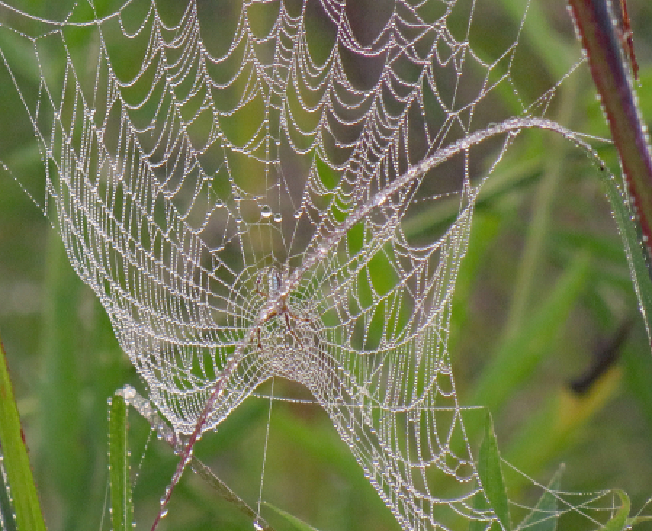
Comparing the point at x=610, y=83 with the point at x=629, y=229, the nearer to the camera is the point at x=610, y=83.
The vector from the point at x=629, y=229 to the spider at x=276, y=303 has a length of 11 cm.
The z-distance from the camera to the spider at x=276, y=303 is 35 cm.
From the viewpoint of this photo, the point at x=578, y=9 is 31 cm away.
The camera sees the point at x=607, y=71 at a depth of 31 cm.
